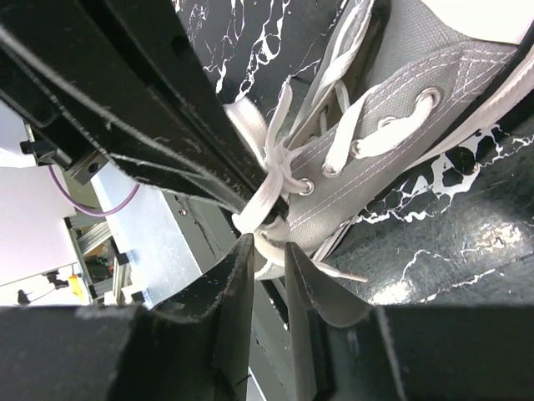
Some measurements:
Q: What's the approach-axis offset to the shoe at pixel (x=415, y=74) from the fingertips (cm)? Number only.
A: 2.6
Q: Lateral shift needed to align the end effector with the shoe at pixel (x=415, y=74) (cm)? Number only. Positive means right.
A: +5.3
